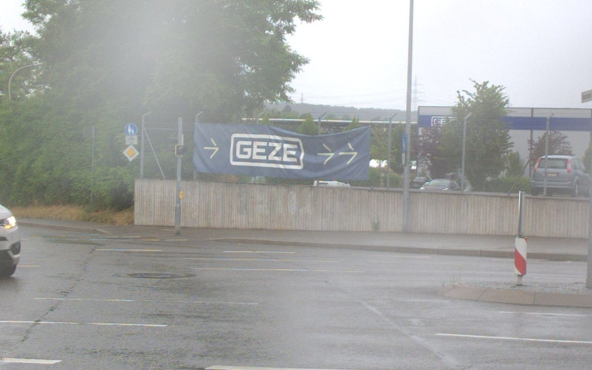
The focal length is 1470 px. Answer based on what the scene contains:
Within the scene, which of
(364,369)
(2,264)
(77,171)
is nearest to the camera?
(364,369)

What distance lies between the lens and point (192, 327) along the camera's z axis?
15226mm

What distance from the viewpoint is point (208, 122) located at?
4528 cm

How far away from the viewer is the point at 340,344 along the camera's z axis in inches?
529

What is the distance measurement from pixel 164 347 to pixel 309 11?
125 ft

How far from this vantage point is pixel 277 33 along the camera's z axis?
48.7 m

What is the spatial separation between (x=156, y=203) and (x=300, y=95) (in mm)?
6474

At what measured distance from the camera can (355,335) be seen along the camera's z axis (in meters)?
14.9

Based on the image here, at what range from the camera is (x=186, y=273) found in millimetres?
24227

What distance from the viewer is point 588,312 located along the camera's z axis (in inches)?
710

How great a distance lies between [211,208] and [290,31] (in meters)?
9.07

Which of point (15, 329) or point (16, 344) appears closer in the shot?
point (16, 344)

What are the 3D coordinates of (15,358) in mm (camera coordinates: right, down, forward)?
(-2425, 1491, 12702)

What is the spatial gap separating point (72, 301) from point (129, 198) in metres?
34.7

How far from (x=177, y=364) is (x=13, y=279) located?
11169 millimetres

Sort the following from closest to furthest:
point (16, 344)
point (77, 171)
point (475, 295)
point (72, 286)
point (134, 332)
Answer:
point (16, 344) → point (134, 332) → point (475, 295) → point (72, 286) → point (77, 171)

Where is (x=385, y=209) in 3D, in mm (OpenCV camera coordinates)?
(2458, 685, 40447)

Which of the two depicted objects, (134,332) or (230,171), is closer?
(134,332)

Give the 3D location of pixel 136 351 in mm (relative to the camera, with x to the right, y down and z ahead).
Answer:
(-1413, 1462, 12994)

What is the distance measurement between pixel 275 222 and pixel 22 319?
89.3 ft

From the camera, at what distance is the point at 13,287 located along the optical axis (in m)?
20.8

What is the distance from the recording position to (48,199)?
6950cm

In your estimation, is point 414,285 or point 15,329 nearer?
point 15,329
